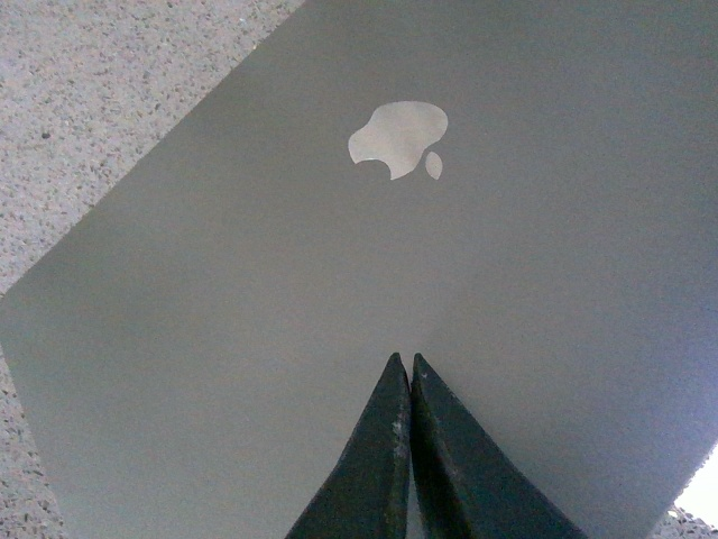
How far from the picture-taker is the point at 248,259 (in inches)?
6.50

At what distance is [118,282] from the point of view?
181 millimetres

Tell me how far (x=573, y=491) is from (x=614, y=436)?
0.015 metres

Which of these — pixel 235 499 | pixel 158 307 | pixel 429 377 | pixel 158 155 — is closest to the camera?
pixel 429 377

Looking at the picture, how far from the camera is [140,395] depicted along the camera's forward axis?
161mm

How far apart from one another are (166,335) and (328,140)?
0.316 feet

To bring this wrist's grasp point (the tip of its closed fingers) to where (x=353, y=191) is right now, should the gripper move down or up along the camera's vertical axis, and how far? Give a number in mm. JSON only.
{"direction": "up", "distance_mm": 52}

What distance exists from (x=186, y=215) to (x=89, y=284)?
4.9 centimetres

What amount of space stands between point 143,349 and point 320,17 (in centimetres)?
16.7

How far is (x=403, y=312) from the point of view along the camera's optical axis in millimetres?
132

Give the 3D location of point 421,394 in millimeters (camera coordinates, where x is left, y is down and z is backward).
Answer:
(-12, 21, -82)

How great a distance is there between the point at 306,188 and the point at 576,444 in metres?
0.121

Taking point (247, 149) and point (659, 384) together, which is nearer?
point (659, 384)

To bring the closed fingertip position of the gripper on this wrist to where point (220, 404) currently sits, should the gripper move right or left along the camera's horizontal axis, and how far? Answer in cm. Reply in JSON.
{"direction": "left", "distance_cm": 5.5}

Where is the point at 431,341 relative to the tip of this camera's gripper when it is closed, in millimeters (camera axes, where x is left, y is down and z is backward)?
(-11, -4, -21)

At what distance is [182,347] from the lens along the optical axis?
16.1cm

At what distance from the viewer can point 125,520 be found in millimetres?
152

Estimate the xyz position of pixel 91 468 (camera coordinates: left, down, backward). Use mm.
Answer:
(97, 70, -161)

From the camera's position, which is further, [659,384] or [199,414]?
[199,414]

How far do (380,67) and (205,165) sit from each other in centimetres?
8.4

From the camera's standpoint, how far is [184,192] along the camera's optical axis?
0.622ft

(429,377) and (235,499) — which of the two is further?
(235,499)

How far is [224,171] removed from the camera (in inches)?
7.41

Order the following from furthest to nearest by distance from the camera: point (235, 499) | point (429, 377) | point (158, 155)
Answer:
point (158, 155) > point (235, 499) > point (429, 377)

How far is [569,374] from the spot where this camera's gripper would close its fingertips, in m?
0.041

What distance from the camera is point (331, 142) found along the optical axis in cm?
17.5

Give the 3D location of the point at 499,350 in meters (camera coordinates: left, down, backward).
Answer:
(-0.036, 0.019, -0.113)
